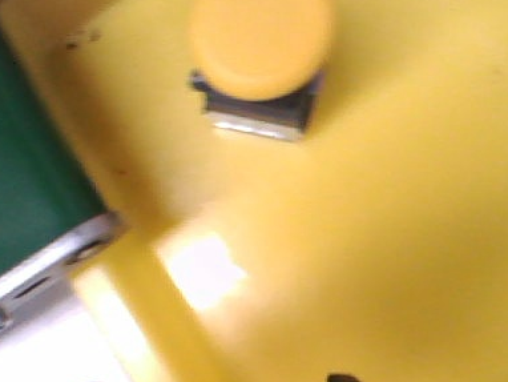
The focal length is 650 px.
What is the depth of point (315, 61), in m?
0.153
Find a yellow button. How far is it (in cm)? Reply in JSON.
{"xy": [261, 28], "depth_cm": 15.3}
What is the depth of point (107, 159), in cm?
22.8
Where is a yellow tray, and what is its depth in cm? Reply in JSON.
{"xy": [438, 248], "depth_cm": 22.4}
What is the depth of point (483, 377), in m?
0.221
